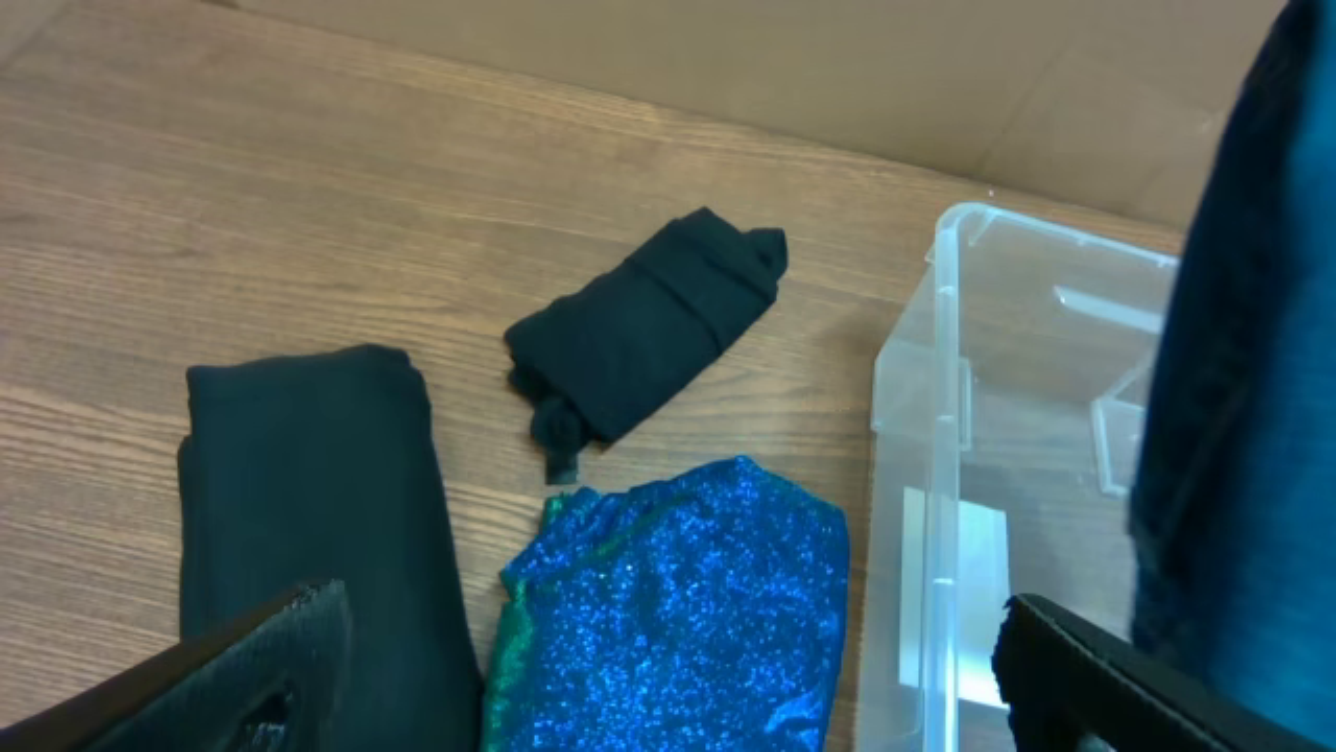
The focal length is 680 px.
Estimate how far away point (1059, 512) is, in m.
0.462
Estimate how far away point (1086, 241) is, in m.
0.403
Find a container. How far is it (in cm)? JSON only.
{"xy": [1017, 354], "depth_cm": 47.4}
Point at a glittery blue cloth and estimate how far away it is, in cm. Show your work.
Location: (671, 629)
Endpoints: (508, 604), (844, 604)
Apparent size = 844 - 508 = 336 px
Actual size ≈ 17.3 cm
Depth = focal length · actual size / apparent size = 680 · 17.3 / 336 = 35.0 cm
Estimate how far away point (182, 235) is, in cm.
46.5
